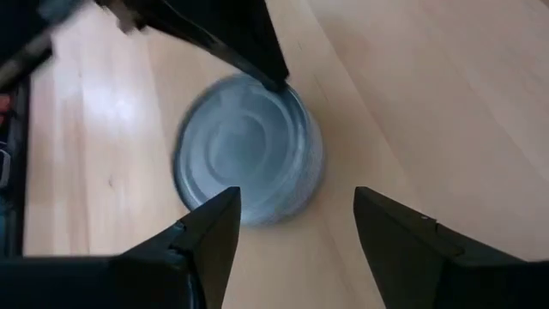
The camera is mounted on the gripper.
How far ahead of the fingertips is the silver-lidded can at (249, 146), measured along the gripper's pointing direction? 4.8 centimeters
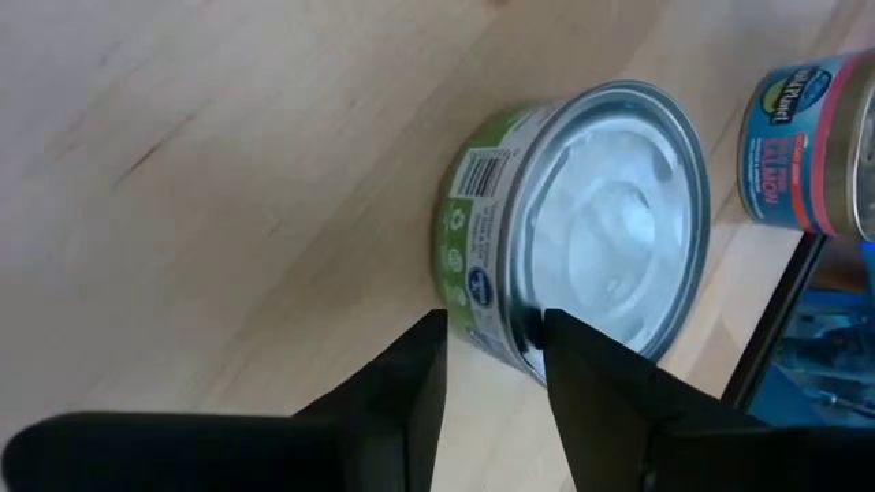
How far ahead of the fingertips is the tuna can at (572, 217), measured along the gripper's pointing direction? 0.8 centimeters
